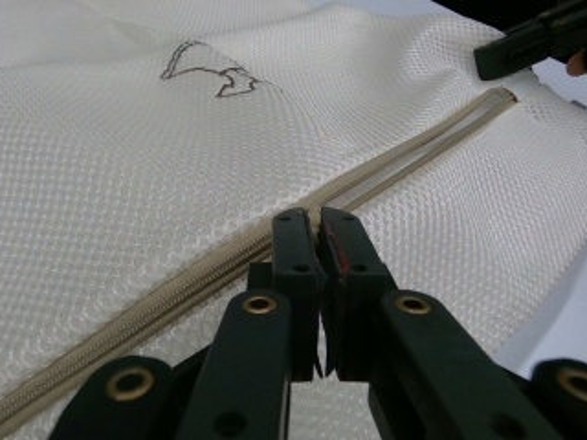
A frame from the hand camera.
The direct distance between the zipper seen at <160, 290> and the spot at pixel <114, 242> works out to 0.046 meters.
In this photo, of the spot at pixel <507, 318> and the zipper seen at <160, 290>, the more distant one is the spot at pixel <507, 318>.
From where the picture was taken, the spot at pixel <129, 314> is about 0.113 meters away.
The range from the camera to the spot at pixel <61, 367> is 0.101 meters.
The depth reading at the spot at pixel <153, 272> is 0.121 meters.
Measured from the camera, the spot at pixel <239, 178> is 0.170 meters away.
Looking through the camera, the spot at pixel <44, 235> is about 0.158 meters away.
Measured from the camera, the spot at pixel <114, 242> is 0.152 meters away.
